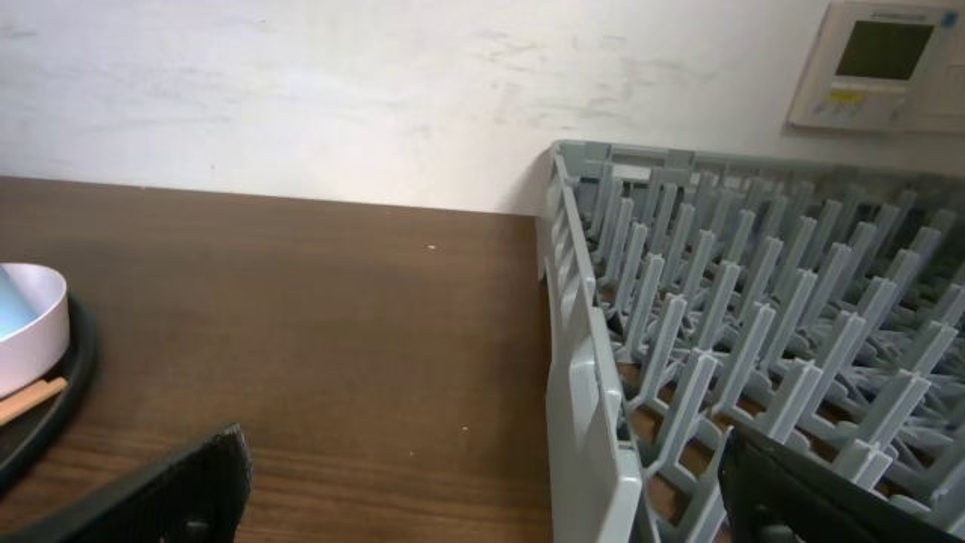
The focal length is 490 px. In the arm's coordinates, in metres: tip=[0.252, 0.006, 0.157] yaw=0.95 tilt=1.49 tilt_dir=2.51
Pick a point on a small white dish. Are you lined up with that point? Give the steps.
Small white dish: pixel (35, 344)
Where the gripper would land if lowered vertically: below the image
Offset right in the image: about -0.268 m
Offset up in the image: about 0.171 m
Image right, in the arm's axes = (cos(yaw), sin(yaw)) = (cos(0.95), sin(0.95)) = (0.582, 0.813)
Image up, in the arm's axes = (-sin(yaw), cos(yaw)) = (-0.813, 0.582)
Move = offset right * image right + offset up * image up = -0.268 * (0.582, 0.813) + 0.171 * (-0.813, 0.582) = (-0.295, -0.118) m
New position = tip + move = (0.252, 0.006) + (-0.295, -0.118) = (-0.043, -0.112) m
Distance to move = sqrt((-0.295)^2 + (-0.118)^2) = 0.318 m
Lined up (within 0.02 m)? 0.318 >= 0.02, so no
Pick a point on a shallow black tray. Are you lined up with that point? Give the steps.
Shallow black tray: pixel (27, 435)
Where the gripper would land if lowered vertically: below the image
Offset right in the image: about -0.252 m
Offset up in the image: about 0.131 m
Image right, in the arm's axes = (cos(yaw), sin(yaw)) = (cos(0.95), sin(0.95)) = (0.582, 0.813)
Image up, in the arm's axes = (-sin(yaw), cos(yaw)) = (-0.813, 0.582)
Move = offset right * image right + offset up * image up = -0.252 * (0.582, 0.813) + 0.131 * (-0.813, 0.582) = (-0.253, -0.129) m
New position = tip + move = (0.252, 0.006) + (-0.253, -0.129) = (-0.001, -0.123) m
Distance to move = sqrt((-0.253)^2 + (-0.129)^2) = 0.284 m
Lined up (within 0.02 m)? 0.284 >= 0.02, so no
